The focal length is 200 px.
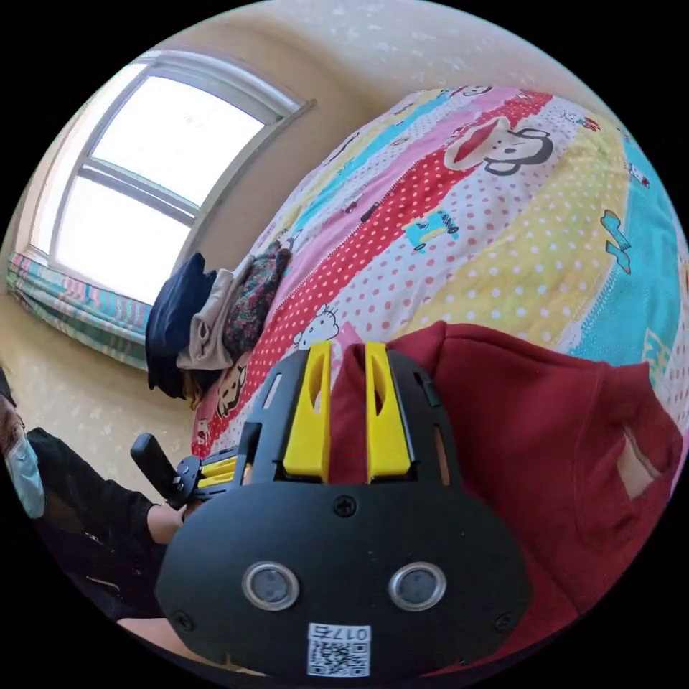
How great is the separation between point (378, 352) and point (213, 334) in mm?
427

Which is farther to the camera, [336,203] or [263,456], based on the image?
[336,203]

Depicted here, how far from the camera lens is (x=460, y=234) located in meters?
0.171

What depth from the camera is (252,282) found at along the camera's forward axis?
1.400 ft

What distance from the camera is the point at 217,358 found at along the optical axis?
407 mm

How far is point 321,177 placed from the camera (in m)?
0.508

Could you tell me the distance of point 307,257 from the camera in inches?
14.37

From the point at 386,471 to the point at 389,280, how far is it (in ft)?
0.660

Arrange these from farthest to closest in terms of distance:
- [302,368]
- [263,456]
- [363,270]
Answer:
[363,270]
[302,368]
[263,456]

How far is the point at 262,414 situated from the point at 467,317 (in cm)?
16.6

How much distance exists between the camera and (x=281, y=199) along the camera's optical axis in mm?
923

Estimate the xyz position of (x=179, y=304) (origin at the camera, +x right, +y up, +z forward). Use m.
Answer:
(-0.373, 0.104, 0.350)

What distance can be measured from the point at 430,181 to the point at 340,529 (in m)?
0.366

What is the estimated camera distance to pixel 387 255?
23.0cm

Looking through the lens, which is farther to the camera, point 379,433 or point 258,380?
point 258,380

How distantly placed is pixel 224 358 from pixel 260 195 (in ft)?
3.357

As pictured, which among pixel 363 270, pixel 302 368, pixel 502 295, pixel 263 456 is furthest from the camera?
pixel 363 270

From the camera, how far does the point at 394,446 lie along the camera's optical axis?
0.065 m

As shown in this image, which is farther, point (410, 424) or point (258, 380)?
point (258, 380)

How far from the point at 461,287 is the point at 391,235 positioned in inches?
5.17

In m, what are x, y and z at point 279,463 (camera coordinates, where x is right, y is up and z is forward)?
(-0.023, -0.039, 0.061)

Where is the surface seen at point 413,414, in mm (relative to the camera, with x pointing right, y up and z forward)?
(27, -25, 75)

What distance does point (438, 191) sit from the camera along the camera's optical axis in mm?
204
